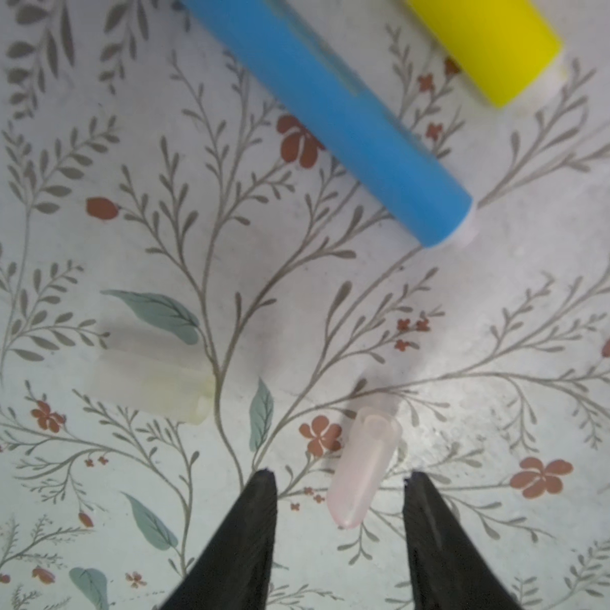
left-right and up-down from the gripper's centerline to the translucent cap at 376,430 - right by 13 mm; up by 2 mm
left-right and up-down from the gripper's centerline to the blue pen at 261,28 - left by 15 mm; up by 102 mm
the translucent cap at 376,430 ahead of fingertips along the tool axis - 18 mm
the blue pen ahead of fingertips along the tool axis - 25 mm
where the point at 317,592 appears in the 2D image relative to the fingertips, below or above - below
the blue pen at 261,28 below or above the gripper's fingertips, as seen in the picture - above
